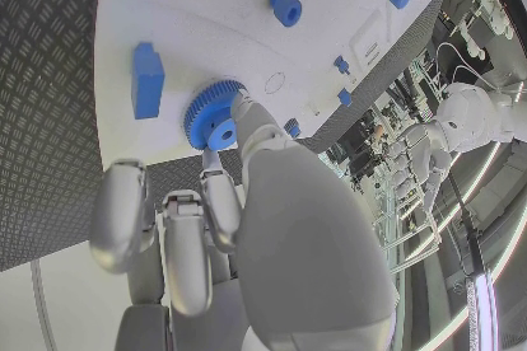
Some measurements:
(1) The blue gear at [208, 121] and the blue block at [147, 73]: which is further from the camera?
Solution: the blue gear
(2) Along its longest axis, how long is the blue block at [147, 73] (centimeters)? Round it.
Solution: approx. 3 centimeters
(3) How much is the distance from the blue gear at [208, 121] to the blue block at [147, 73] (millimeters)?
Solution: approx. 71 millimeters
